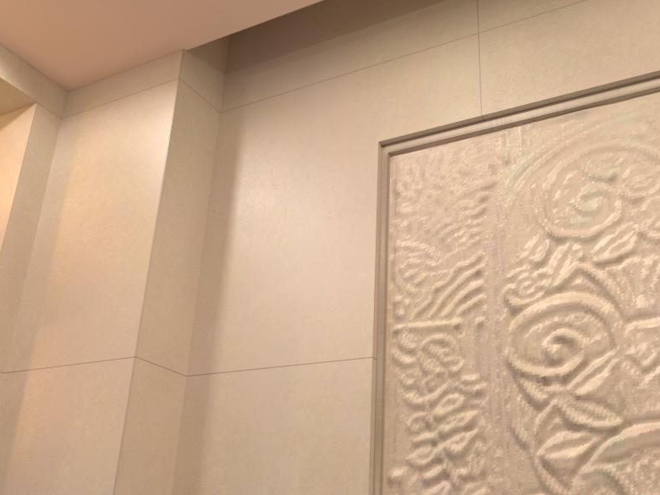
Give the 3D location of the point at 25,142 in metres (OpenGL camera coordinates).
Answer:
(-0.71, 0.24, -1.74)

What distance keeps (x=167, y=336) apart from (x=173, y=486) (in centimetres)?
29

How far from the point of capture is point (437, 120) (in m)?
1.46

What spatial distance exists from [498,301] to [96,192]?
916mm

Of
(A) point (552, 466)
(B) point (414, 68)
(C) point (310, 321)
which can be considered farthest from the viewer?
(B) point (414, 68)

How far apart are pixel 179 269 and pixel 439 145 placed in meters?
0.59

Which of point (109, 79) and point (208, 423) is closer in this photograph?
point (208, 423)

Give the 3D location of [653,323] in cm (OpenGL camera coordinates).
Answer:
(49, -12, -115)

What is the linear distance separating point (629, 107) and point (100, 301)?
1066 millimetres

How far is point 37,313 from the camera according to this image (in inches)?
63.2

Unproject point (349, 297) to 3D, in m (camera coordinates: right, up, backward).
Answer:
(0.04, -0.09, -1.40)

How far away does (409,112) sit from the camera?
1501 millimetres

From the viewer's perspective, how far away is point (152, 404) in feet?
4.68

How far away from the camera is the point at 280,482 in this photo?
4.35 ft

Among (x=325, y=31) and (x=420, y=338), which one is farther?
(x=325, y=31)

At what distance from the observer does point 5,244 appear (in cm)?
164

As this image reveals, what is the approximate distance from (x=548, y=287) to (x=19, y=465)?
1056 millimetres

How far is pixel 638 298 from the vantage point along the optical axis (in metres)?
1.17

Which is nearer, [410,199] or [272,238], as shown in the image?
[410,199]

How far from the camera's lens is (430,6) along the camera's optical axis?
158cm

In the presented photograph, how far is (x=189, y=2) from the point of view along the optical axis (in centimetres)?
157

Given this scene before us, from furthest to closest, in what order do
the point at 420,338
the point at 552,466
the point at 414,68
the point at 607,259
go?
the point at 414,68 > the point at 420,338 > the point at 607,259 > the point at 552,466

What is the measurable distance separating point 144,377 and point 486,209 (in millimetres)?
712
